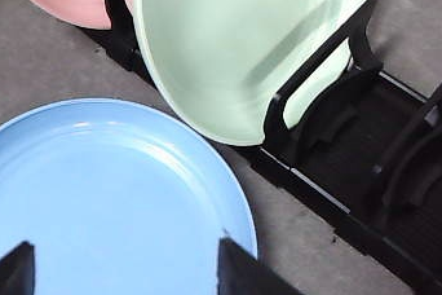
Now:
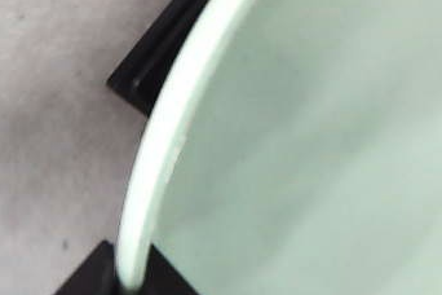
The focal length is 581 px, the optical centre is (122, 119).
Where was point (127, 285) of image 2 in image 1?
moved
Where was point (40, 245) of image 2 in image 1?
out of view
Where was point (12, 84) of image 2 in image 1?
out of view
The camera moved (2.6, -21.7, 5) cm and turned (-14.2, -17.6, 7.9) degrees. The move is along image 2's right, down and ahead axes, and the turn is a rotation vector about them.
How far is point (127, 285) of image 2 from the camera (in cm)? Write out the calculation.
Match in image 1: it moved, so can't triangulate
Depth by eye: about 10.3 cm
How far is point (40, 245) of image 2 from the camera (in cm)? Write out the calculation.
Match in image 1: out of view, so can't triangulate
Depth by eye: about 39.9 cm
